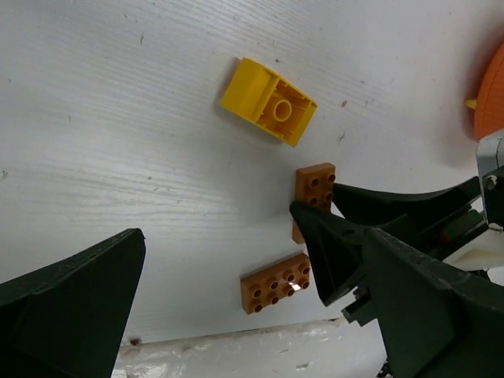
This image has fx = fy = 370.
| width of the yellow lego near column 259, row 96 | 3.1 cm |
| the yellow lego near column 259, row 96 end-to-end length | 5.7 cm |
| the yellow lego near column 259, row 96 camera distance | 21.4 cm |
